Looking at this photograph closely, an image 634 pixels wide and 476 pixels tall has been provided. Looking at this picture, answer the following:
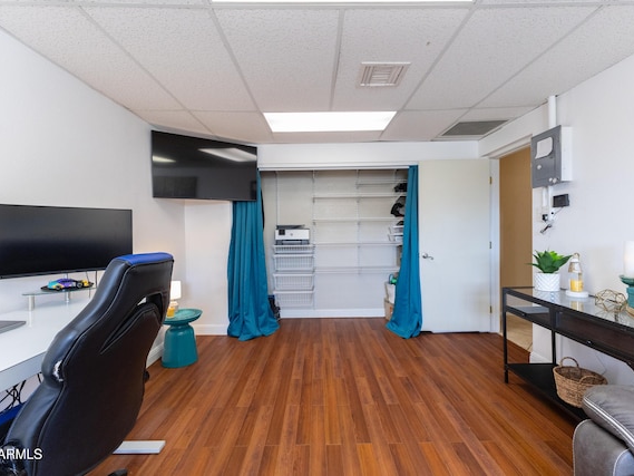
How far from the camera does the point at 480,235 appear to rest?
3249mm

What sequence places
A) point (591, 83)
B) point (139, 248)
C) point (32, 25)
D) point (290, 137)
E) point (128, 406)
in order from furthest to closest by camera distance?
point (290, 137)
point (139, 248)
point (591, 83)
point (32, 25)
point (128, 406)

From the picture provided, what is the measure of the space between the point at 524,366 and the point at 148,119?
3.91m

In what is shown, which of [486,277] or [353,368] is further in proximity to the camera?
[486,277]

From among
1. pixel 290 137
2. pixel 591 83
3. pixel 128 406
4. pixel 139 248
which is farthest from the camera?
pixel 290 137

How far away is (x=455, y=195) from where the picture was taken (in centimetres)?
327

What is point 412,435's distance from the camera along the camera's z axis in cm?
166

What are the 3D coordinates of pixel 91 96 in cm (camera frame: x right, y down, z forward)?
(-166, -104, 205)

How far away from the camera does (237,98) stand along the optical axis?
2.19 metres

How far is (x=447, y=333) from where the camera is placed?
3.28 metres

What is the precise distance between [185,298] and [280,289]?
121 cm

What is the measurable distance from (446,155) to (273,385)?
3.14m

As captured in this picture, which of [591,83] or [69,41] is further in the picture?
[591,83]

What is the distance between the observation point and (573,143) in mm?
2109

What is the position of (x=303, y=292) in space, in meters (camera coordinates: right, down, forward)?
(-0.18, 0.76, 3.85)

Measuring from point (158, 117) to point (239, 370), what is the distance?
2428 millimetres

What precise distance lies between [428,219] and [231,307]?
2595mm

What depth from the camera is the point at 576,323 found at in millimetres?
1637

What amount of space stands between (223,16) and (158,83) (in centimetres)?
89

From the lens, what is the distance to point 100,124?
2136 millimetres

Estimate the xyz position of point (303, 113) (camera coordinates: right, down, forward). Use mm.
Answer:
(-125, -1174, 2607)

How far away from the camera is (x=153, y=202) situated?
9.12 ft
